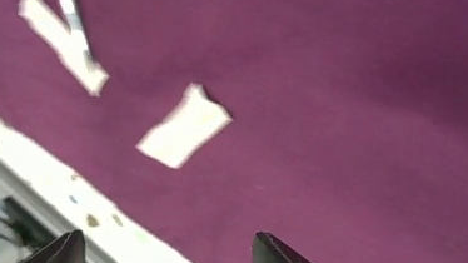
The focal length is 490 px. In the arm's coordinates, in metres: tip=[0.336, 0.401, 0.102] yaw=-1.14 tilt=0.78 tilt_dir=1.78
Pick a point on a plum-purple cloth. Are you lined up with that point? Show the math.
Plum-purple cloth: at (369, 19)
Spot straight below the gripper: (316, 127)
Offset right in the picture ≈ 0.010 m
Offset up in the picture ≈ 0.047 m
Picture right, in the arm's axes = (cos(yaw), sin(yaw)) = (cos(-1.14), sin(-1.14)) = (0.418, -0.909)
Picture up, in the arm's axes = (-sin(yaw), cos(yaw)) = (0.909, 0.418)
Move = offset right * picture right + offset up * picture up = 0.010 * (0.418, -0.909) + 0.047 * (0.909, 0.418) = (0.047, 0.011) m
Goal = tip + move = (0.336, 0.401) + (0.047, 0.011) = (0.383, 0.412) m
Distance to move = sqrt(0.047^2 + 0.011^2) = 0.048 m
Lined up (within 0.02 m)? 0.048 >= 0.02, so no
